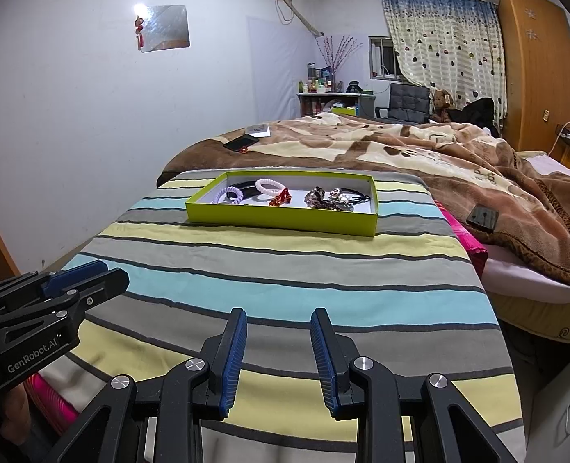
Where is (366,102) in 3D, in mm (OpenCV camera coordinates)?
(849, -1364, 2298)

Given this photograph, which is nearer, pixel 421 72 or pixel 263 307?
pixel 263 307

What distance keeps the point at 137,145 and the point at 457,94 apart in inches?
110.78

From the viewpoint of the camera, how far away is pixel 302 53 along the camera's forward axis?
2350 millimetres

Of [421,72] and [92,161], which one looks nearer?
[92,161]

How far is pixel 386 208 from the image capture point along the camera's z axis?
0.375 m

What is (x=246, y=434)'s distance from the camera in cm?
12.1

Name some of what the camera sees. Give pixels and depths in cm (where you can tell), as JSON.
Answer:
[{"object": "pink bead bracelet", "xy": [269, 185]}, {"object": "lime-green tray", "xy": [282, 219], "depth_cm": 33.2}, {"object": "white cabinet", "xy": [566, 407]}, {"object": "purple coil bracelet", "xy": [230, 194]}]

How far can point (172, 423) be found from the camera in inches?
1.79

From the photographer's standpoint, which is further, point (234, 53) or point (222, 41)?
point (234, 53)

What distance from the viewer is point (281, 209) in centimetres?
32.4

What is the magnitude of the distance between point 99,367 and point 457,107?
2.887m

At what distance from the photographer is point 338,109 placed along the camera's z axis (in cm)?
232.8

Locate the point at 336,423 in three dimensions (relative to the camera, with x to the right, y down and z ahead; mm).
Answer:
(35, 122, 125)

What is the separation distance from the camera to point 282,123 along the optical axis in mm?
1291

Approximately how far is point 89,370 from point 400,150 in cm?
105.2

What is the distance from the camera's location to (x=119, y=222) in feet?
1.330

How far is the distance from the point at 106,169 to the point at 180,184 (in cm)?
113.9
